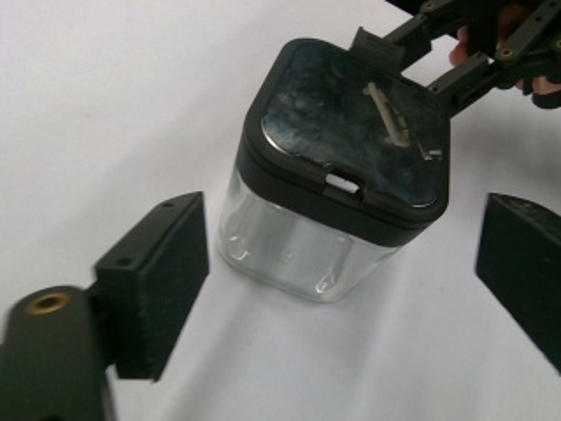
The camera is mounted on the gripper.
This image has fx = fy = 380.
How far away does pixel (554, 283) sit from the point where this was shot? ~6.9cm
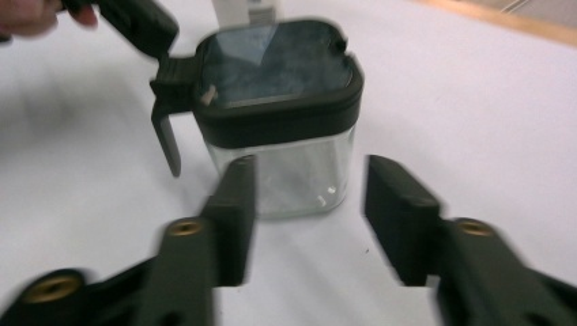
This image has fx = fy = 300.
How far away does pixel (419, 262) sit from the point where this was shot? ~7.6cm
